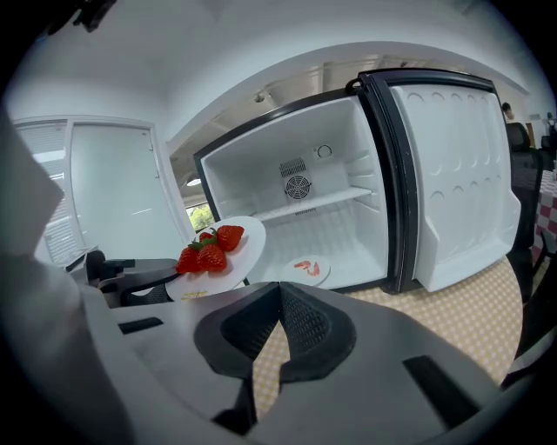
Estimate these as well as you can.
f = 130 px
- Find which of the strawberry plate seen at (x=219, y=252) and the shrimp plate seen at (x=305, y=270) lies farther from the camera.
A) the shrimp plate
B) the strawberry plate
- A
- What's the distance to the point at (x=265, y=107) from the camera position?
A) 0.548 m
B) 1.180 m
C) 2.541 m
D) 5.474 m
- C
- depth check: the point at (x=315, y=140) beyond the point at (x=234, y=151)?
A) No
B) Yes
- B
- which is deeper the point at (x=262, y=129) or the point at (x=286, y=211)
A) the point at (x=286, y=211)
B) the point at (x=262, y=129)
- A
